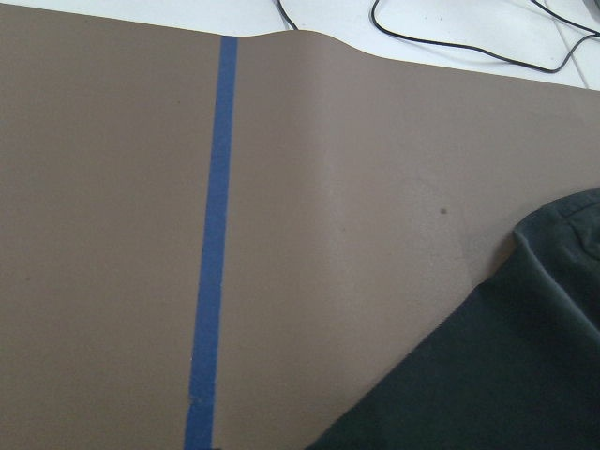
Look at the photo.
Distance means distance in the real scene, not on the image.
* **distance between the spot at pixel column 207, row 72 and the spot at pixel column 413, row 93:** 128 millimetres
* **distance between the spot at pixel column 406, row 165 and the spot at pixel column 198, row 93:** 123 millimetres
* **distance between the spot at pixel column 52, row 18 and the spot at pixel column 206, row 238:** 167 millimetres
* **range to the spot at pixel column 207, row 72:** 252 millimetres
